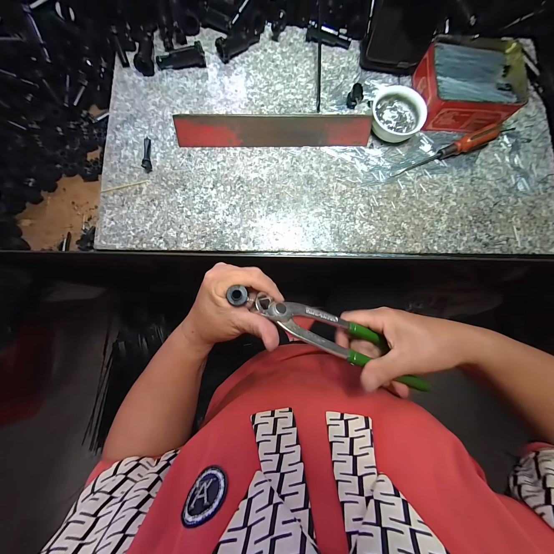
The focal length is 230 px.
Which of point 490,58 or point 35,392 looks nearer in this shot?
point 490,58

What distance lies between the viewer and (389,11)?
66.0cm

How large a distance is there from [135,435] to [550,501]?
1.187ft

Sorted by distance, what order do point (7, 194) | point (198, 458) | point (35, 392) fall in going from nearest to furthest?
point (198, 458) → point (7, 194) → point (35, 392)

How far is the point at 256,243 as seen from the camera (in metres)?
0.305

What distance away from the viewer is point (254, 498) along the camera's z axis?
16.5 cm

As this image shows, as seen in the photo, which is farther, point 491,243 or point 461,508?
point 491,243

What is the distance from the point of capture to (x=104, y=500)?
0.661ft

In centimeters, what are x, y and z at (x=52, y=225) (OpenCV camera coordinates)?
(-31.3, -7.2, 32.6)

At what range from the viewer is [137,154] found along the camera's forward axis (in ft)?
1.039

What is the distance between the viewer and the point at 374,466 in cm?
18.2

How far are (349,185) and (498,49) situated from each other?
0.279 meters

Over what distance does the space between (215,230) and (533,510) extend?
37.7 centimetres

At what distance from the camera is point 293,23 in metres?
0.359

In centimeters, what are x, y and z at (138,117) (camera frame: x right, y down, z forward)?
(-19.3, -22.4, 32.6)

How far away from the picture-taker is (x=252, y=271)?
0.214 metres

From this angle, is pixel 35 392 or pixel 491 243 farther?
pixel 35 392

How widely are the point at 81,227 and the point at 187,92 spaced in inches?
9.54

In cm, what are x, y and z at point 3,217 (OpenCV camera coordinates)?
(-36.1, -7.9, 30.9)

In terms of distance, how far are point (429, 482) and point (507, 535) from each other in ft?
0.148

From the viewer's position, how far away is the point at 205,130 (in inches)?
12.15

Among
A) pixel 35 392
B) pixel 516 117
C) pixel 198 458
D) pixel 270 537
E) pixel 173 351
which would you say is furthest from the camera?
pixel 35 392

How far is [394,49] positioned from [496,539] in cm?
104.7
